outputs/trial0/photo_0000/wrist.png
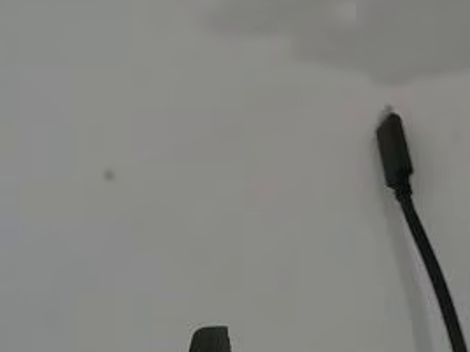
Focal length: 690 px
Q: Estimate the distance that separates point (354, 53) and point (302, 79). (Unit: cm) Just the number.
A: 2.6
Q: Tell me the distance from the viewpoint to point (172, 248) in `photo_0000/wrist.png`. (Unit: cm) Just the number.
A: 30.2
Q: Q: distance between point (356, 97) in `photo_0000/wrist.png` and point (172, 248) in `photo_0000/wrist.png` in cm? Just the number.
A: 10.2
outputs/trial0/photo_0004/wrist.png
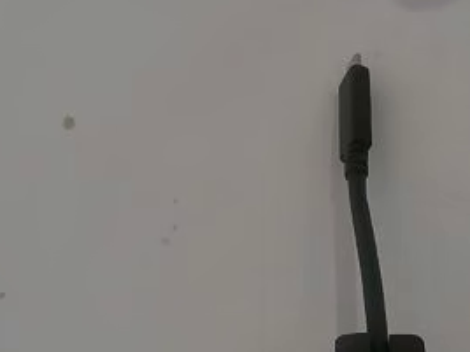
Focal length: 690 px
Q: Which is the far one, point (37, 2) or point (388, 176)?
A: point (37, 2)
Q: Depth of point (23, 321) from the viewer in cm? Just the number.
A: 25.6
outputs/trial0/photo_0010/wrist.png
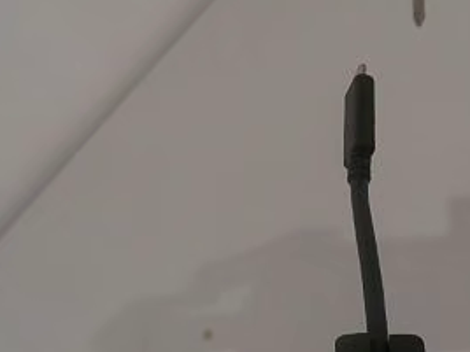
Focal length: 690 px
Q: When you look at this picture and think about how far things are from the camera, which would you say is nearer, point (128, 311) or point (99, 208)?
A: point (128, 311)
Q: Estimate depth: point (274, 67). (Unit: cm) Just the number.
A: 47.4
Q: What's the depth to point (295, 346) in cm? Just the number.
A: 32.6
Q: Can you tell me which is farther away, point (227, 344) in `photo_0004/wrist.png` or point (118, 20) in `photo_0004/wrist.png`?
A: point (118, 20) in `photo_0004/wrist.png`
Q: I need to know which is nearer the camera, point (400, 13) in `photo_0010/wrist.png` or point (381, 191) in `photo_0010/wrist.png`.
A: point (381, 191) in `photo_0010/wrist.png`
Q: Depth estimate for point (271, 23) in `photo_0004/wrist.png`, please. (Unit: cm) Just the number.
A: 25.3
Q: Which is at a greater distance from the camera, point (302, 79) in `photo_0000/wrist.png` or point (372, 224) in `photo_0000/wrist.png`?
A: point (302, 79) in `photo_0000/wrist.png`
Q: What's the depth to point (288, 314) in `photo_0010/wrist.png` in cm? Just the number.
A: 34.0
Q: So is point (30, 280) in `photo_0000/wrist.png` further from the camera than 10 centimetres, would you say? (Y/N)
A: Y
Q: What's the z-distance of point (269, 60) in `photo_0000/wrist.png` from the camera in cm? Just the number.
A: 32.9
